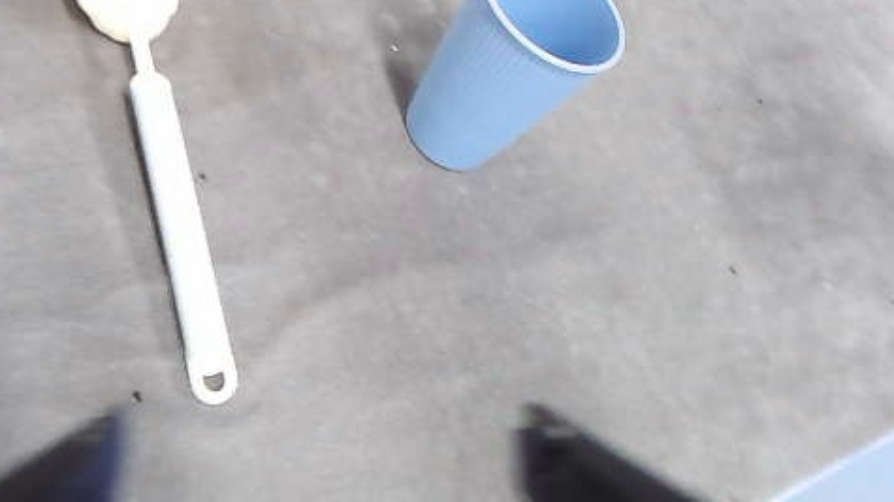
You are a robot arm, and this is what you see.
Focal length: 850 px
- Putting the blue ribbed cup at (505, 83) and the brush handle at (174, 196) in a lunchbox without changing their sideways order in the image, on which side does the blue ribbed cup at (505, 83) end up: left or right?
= right
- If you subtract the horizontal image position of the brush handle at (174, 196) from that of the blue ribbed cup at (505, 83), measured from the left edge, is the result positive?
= yes
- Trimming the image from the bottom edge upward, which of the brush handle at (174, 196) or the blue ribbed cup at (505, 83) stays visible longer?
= the blue ribbed cup
